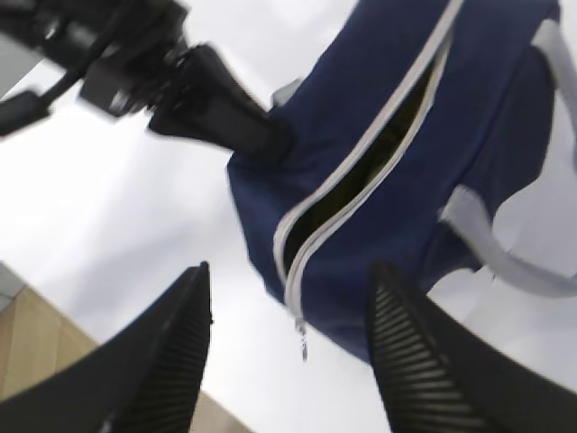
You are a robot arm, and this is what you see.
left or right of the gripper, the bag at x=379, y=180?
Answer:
Right, that's it.
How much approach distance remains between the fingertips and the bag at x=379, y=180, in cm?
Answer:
10.4 centimetres or so.
